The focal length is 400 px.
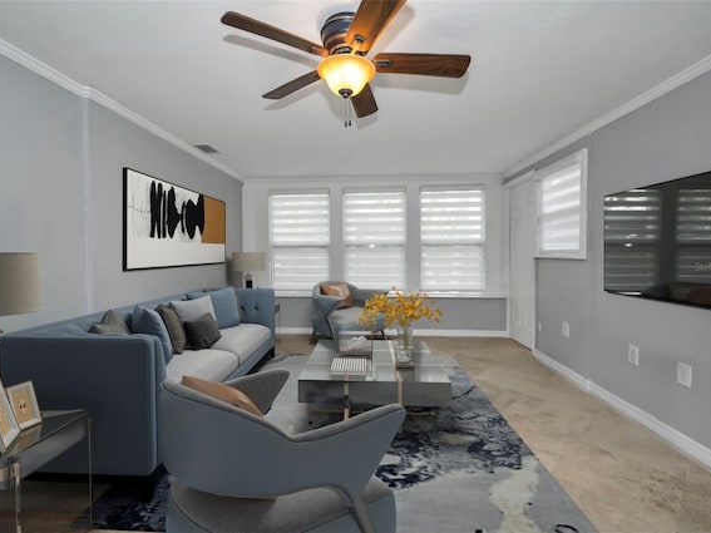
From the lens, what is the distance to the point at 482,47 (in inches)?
90.6

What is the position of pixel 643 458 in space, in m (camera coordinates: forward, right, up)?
(2.55, 1.78, -1.18)

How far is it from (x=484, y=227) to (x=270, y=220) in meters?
3.28

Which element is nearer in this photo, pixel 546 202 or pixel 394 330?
pixel 546 202

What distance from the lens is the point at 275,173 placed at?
582cm

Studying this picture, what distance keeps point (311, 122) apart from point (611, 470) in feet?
10.9

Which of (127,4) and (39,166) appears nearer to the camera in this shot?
(127,4)

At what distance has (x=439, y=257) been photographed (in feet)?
20.1

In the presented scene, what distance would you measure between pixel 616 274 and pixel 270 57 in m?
3.02

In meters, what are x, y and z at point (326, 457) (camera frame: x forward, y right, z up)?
(1.20, -0.09, -0.57)

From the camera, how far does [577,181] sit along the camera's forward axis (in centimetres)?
401

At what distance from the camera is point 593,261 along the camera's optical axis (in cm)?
368

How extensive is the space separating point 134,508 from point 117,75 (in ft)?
8.50

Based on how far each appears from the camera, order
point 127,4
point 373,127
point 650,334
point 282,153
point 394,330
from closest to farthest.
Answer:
point 127,4 → point 650,334 → point 373,127 → point 282,153 → point 394,330

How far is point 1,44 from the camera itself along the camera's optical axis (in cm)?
214

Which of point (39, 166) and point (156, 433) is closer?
point (156, 433)

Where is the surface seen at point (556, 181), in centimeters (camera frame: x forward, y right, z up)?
(447, 218, 93)

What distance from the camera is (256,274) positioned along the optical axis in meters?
6.26

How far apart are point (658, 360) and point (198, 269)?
441 cm

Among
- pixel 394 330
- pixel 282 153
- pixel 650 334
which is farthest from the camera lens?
pixel 394 330

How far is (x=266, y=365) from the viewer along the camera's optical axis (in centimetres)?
444

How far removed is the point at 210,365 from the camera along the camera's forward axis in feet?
9.12

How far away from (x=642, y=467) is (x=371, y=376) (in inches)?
66.0
